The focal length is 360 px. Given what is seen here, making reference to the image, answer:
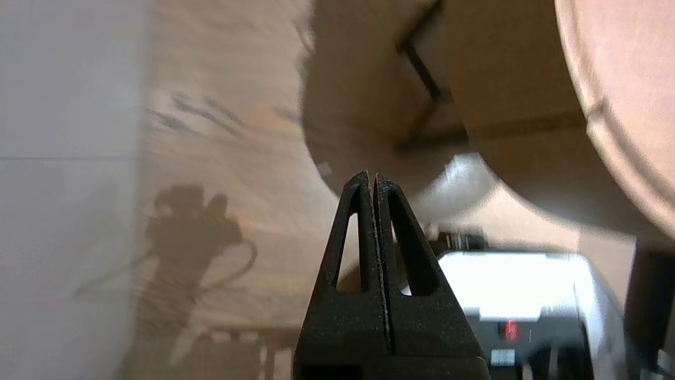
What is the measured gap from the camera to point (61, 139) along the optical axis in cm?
53.4

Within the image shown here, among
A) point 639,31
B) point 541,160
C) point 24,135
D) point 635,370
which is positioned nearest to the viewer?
point 639,31

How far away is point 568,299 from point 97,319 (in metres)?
0.86

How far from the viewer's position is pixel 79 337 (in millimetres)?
638

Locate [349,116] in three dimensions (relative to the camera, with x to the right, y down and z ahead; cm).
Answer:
(2.8, -17.7, 86.5)

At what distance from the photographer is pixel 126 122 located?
0.74 m

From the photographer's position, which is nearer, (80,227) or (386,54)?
(80,227)

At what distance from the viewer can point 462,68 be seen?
330 millimetres

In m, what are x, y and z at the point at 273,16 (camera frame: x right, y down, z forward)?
(-0.151, -0.408, 0.848)

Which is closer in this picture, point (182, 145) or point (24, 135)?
point (24, 135)

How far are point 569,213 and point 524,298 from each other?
33.8 cm

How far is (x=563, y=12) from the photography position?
0.20 m

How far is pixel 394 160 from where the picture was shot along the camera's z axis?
87.5cm

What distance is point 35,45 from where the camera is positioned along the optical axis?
1.531 feet

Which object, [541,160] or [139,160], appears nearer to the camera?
[541,160]

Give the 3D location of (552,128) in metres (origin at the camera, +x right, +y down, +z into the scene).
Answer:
(0.149, -0.043, 0.247)

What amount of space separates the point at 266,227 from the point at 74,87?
0.46m

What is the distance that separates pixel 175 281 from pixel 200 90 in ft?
1.49

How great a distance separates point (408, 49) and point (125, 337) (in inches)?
36.98

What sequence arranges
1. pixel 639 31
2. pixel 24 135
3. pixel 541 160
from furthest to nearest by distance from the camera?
pixel 24 135 > pixel 541 160 > pixel 639 31

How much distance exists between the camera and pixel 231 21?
33.05 inches

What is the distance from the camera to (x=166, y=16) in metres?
0.83

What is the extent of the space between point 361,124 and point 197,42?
0.42 metres
